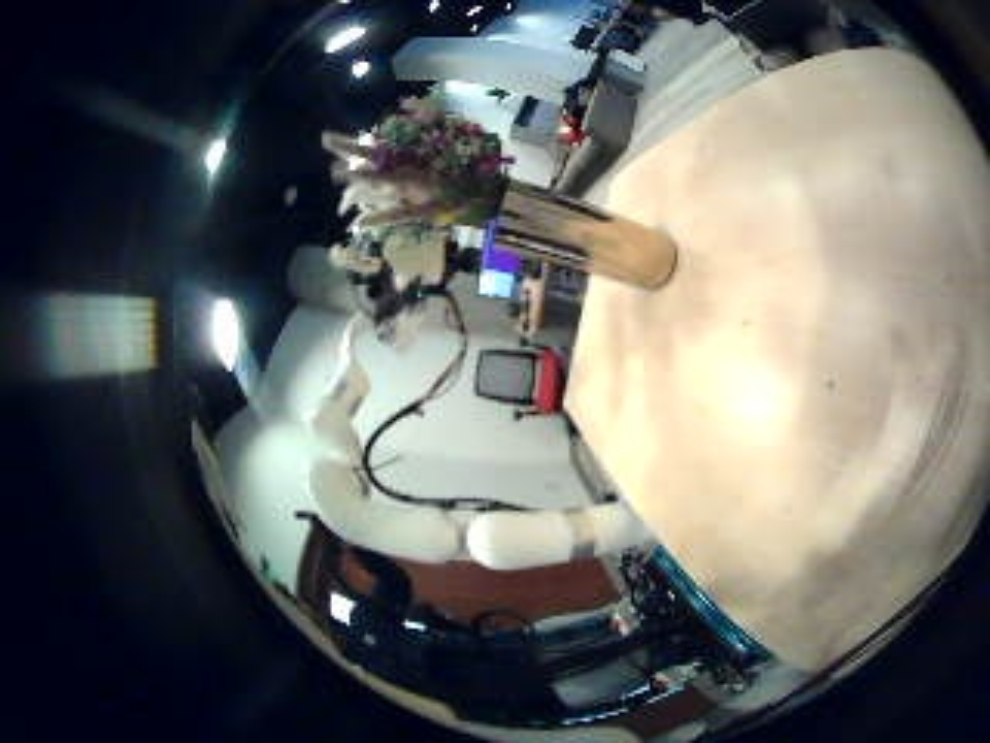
Width-wise, the vase at (546, 224) comes in at 8.8 centimetres.
In camera coordinates, the vase at (546, 224) has a depth of 28.1 centimetres.
